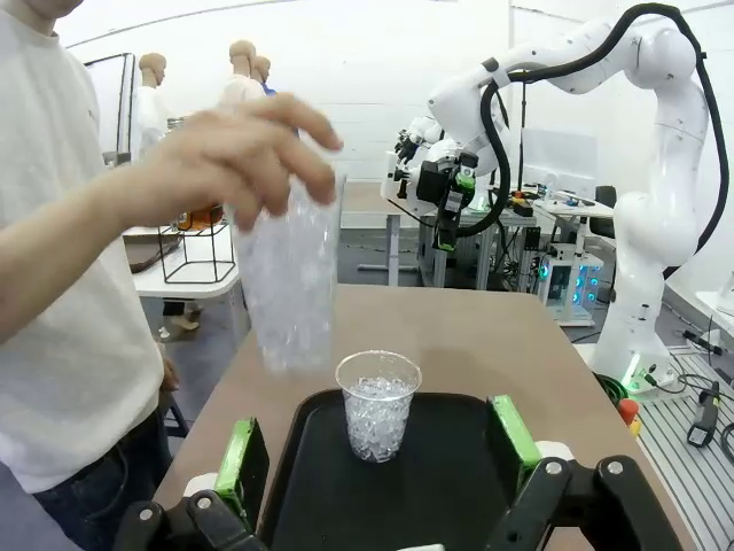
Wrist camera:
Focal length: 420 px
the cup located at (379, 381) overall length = 4.8 in
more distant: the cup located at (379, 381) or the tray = the cup
